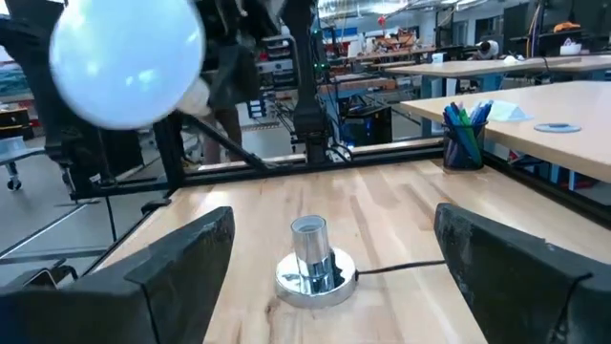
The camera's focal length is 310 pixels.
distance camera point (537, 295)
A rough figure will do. 7 cm.
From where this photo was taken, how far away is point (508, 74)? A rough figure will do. 193 cm.
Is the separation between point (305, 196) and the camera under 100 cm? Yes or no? Yes.
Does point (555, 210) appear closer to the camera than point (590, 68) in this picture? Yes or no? Yes.
